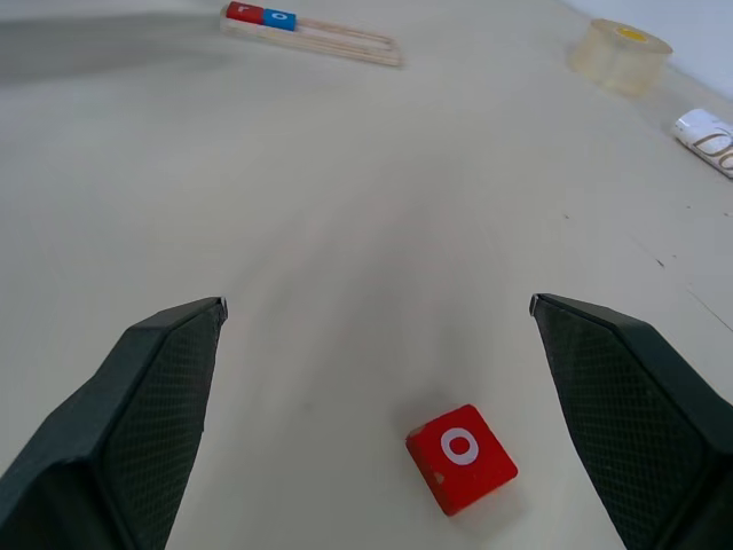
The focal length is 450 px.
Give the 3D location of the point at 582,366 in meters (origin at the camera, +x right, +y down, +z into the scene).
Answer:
(0.041, 0.017, 0.083)

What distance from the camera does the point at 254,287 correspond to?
0.198 m

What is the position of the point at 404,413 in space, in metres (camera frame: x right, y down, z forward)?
(0.017, 0.053, 0.173)

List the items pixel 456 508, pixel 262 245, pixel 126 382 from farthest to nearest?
pixel 262 245 > pixel 456 508 > pixel 126 382

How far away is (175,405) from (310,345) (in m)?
0.109

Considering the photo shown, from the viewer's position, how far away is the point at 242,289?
7.73 inches

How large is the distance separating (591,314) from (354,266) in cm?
14.3

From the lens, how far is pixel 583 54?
1.539ft

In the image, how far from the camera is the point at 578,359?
0.278 feet

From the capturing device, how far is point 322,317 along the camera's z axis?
0.193 m

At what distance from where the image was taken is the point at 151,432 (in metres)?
0.066

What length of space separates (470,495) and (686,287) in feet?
0.622

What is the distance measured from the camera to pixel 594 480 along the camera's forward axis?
3.10 inches

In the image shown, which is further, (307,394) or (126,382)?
(307,394)

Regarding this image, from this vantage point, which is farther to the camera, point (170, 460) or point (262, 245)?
point (262, 245)

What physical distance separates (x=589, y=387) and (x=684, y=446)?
0.022 metres

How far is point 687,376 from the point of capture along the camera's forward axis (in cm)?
6.4

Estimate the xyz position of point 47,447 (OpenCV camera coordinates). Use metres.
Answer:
(-0.039, 0.021, 0.055)

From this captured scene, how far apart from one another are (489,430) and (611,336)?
10.1 cm

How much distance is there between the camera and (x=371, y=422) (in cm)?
16.8

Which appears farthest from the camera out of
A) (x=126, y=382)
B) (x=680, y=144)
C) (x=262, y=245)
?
(x=680, y=144)

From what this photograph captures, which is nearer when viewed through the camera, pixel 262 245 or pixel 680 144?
pixel 262 245

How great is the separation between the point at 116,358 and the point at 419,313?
15.1 cm
